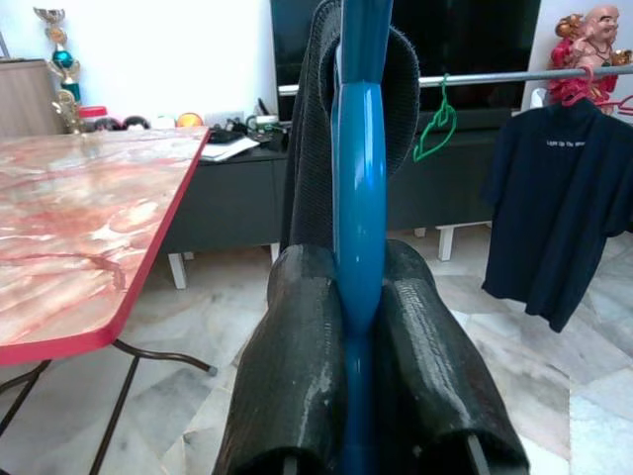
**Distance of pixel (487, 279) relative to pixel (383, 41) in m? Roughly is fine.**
About 1.39 meters

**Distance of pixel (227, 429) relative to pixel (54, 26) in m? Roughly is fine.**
About 1.77 meters

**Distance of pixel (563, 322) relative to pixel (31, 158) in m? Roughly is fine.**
About 1.41 meters

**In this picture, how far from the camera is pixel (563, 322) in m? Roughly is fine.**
About 1.13 meters

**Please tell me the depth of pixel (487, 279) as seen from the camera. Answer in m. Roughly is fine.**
About 1.34 meters

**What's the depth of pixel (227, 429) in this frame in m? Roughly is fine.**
About 0.06 meters

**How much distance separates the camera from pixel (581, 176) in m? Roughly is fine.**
About 1.00 meters

